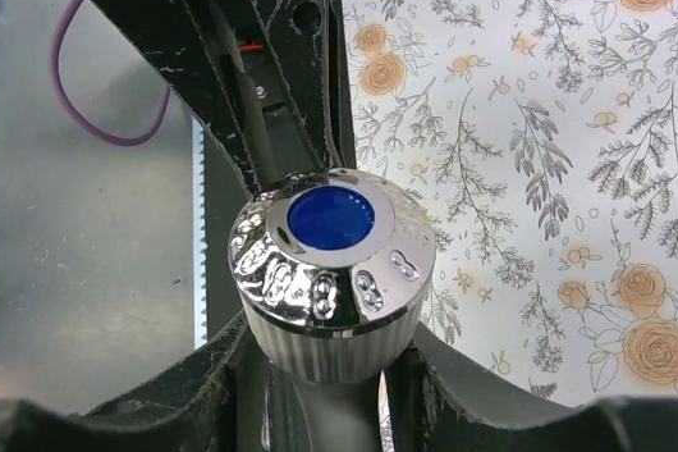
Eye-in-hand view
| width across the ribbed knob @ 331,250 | 3.5 cm |
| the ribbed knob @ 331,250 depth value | 8.5 cm |
